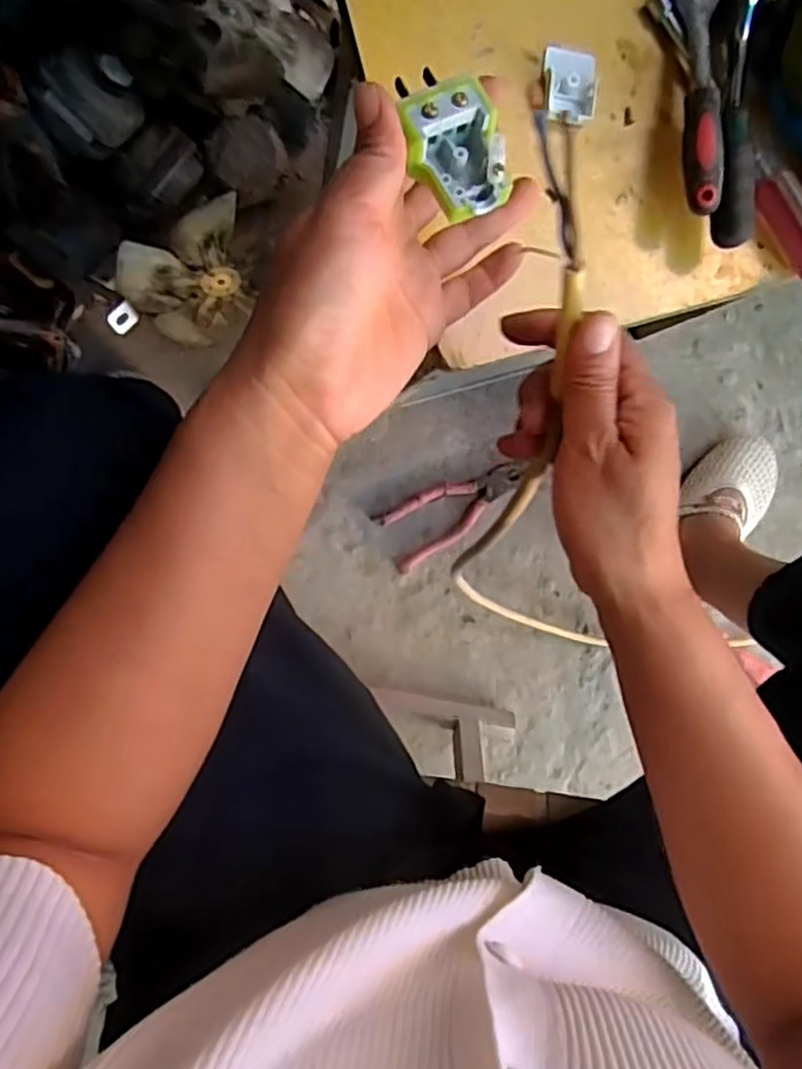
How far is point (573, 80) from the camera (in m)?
0.383
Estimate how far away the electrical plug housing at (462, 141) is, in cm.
27.1
